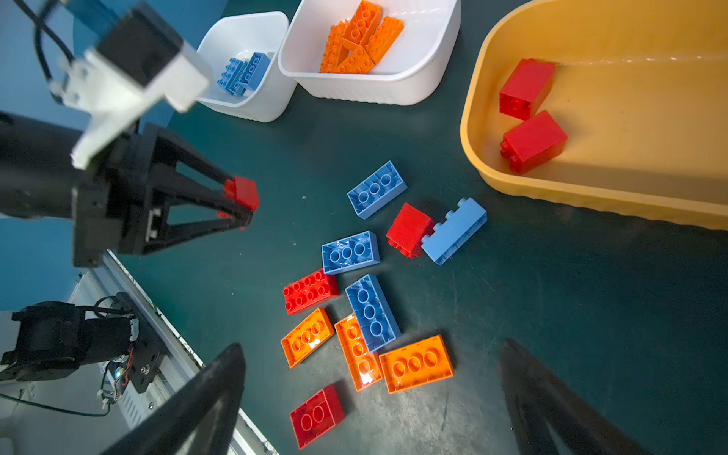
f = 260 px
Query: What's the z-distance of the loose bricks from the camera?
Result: ~24.4 centimeters.
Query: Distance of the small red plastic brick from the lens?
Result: ~21.9 centimeters.
